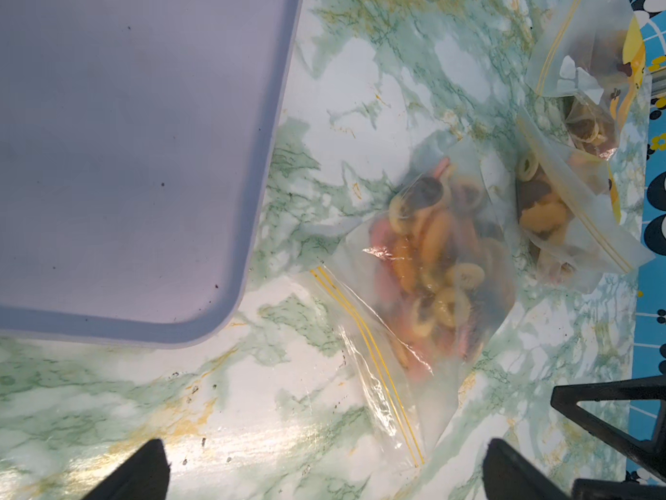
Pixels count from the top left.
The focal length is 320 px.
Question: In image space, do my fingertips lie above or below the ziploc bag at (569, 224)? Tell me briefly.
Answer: The fingertips appear below the ziploc bag at (569, 224) in the 2D image.

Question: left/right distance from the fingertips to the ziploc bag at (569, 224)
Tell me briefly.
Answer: For the ziploc bag at (569, 224): 0.249 meters to the right.

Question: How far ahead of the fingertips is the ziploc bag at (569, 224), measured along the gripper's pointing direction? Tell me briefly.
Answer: Still 0.245 meters.

